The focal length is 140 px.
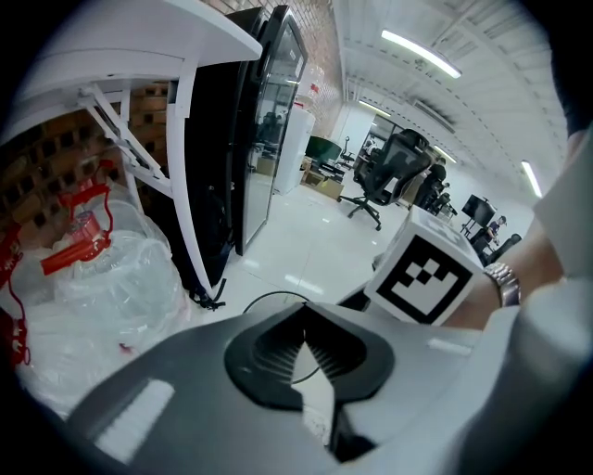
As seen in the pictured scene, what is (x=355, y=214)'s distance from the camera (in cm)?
168.6

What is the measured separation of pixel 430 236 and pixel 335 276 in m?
0.835

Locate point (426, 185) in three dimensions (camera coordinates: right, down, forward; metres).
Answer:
(2.974, -1.180, 2.511)

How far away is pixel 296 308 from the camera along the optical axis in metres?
0.096

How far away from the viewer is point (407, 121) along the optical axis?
3.234 metres

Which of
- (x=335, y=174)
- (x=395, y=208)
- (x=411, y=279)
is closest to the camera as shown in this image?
(x=411, y=279)

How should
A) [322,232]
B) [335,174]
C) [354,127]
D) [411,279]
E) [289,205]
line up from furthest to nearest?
[354,127] → [335,174] → [289,205] → [322,232] → [411,279]

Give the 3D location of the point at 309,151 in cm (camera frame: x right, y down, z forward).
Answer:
(15.6, -145.8, 222.3)

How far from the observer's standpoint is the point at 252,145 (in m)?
0.414

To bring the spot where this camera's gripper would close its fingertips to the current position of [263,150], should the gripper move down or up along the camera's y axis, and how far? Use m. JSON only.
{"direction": "up", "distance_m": 0.398}

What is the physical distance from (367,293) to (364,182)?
5.027 feet

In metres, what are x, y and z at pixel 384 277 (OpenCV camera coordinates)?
(0.058, 0.029, 0.086)

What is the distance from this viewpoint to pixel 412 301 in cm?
7.4

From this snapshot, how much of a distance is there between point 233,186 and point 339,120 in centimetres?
522.7

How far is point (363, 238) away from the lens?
1309mm

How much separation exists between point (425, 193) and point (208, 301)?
420.2 cm

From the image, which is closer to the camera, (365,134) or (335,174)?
(335,174)

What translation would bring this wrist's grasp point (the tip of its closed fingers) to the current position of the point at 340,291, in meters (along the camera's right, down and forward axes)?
(0.230, 0.279, 0.661)

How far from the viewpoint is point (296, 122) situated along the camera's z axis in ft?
3.371

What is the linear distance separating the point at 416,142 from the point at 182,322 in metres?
1.794

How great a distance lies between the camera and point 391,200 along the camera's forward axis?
1.336m

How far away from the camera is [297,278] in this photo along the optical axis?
2.479 feet

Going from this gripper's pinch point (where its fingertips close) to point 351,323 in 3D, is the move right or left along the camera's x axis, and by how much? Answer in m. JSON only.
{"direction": "right", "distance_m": 0.021}

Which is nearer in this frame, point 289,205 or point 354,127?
point 289,205

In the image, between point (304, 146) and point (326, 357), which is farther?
point (304, 146)

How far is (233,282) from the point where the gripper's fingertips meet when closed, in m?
0.632

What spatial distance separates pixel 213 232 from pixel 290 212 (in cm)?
80.8
